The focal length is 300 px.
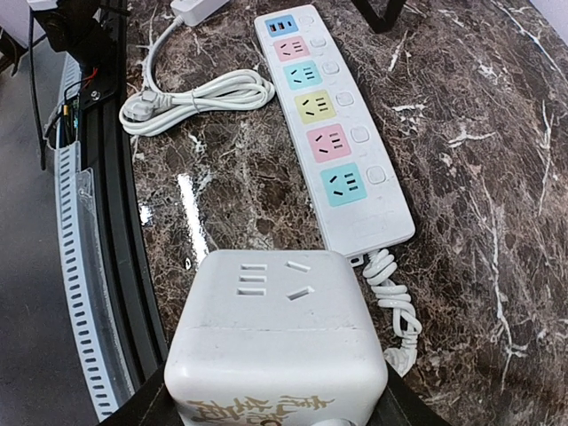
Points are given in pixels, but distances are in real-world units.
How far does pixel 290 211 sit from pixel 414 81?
0.695 feet

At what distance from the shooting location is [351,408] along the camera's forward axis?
66 mm

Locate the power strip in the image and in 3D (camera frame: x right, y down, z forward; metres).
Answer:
(328, 133), at (0.049, -0.073, 0.270)

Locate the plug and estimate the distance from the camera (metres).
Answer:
[276,337], 0.072 metres

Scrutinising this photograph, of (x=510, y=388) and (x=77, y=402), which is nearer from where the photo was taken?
(x=510, y=388)

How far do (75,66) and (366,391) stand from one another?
560mm

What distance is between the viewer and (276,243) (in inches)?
11.19

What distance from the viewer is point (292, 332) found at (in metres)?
0.074

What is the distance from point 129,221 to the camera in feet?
1.018

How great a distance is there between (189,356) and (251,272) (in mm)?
37

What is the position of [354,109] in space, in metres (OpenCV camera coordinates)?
(0.075, -0.099, 0.273)

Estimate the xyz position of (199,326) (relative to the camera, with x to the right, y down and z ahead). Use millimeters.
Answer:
(-20, 29, 73)

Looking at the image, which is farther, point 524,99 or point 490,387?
point 524,99

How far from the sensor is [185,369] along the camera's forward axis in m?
0.062

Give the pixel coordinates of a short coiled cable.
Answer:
(395, 311)

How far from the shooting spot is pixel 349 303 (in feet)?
0.280

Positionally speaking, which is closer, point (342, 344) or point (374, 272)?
point (342, 344)

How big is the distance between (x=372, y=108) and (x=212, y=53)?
21.3 cm

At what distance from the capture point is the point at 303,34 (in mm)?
303

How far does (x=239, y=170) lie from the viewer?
12.05 inches
